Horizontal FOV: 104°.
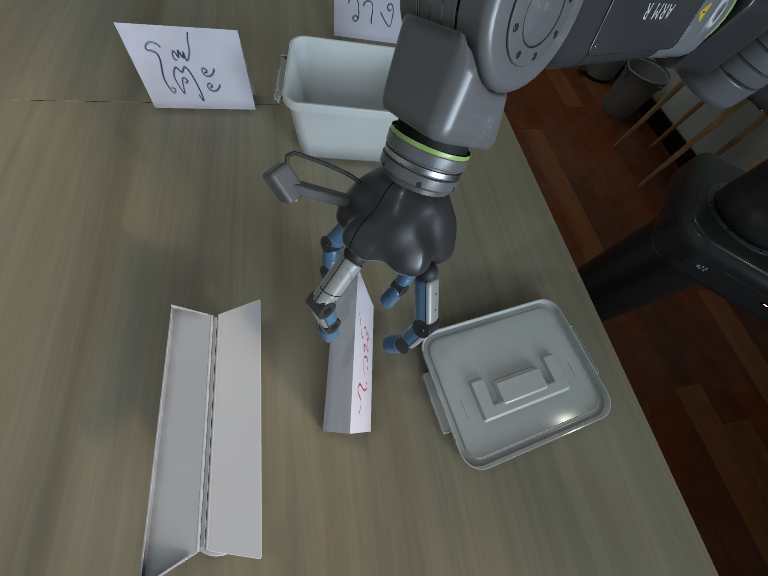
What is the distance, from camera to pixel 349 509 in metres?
0.368

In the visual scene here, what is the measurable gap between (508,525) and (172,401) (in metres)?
0.433

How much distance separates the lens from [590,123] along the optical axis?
2.034 metres

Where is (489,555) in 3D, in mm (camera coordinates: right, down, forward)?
(128, 325, 368)

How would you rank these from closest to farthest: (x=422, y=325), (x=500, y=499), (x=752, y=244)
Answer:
(x=422, y=325) < (x=500, y=499) < (x=752, y=244)

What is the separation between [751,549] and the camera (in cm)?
109.6

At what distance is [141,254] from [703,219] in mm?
936

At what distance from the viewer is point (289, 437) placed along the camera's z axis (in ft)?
1.284

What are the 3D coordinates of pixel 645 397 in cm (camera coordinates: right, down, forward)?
(110.6, 46.3, 128.1)

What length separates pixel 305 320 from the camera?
18.00 inches

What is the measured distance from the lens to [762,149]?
5.262 feet

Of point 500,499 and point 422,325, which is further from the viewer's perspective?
point 500,499

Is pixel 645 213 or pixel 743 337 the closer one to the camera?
pixel 743 337

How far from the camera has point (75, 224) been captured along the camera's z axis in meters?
0.471

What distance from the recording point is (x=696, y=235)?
0.521 meters

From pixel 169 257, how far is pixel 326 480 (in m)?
0.398

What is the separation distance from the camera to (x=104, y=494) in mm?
344

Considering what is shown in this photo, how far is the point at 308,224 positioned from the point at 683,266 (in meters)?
0.685

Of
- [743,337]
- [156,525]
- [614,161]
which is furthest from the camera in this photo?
[614,161]

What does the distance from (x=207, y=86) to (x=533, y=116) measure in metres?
2.059

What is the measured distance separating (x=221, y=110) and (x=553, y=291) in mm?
730

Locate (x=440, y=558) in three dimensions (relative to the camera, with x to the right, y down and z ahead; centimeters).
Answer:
(6.7, 32.2, 36.1)

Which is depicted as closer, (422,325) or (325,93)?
(422,325)
